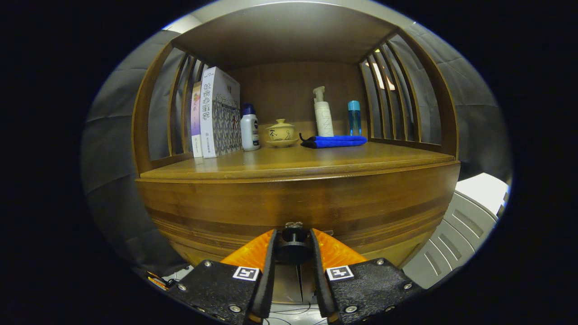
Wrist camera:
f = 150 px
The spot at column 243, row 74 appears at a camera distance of 41 cm.
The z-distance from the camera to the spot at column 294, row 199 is 14 cm.
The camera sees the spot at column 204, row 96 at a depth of 24 cm.
